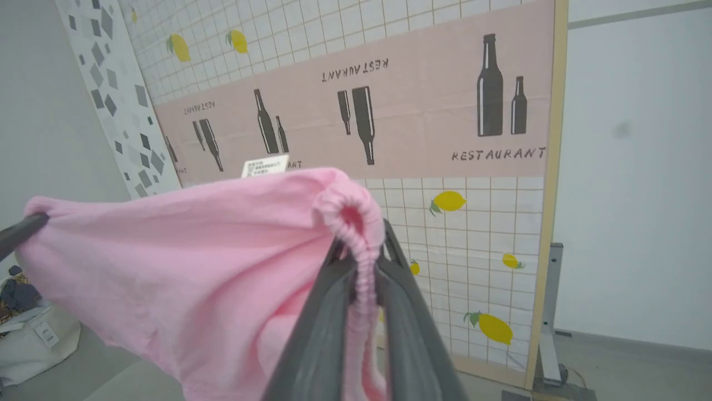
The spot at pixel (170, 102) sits 0.870m from the camera.
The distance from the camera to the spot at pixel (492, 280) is 0.592m.
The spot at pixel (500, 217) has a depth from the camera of 0.537m.
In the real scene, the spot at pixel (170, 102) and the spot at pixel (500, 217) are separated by 0.999m, point to point.
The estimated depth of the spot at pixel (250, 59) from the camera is 0.672m.
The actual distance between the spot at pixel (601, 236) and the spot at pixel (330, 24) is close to 0.752m.
